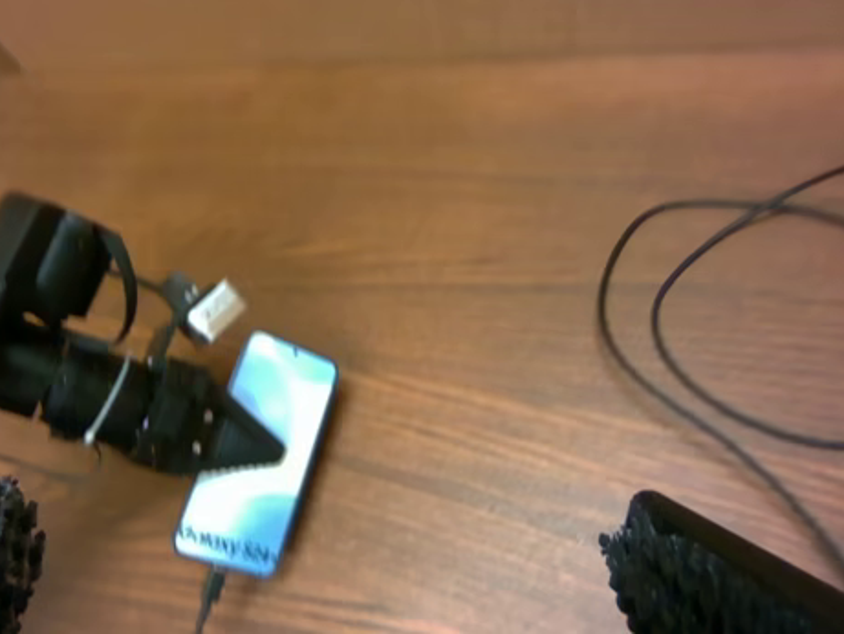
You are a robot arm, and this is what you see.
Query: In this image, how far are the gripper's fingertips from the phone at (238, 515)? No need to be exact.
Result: 35 cm
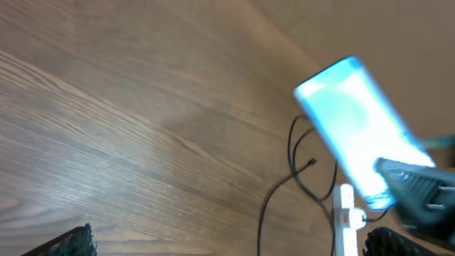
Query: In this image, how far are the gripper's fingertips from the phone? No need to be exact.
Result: 25 cm
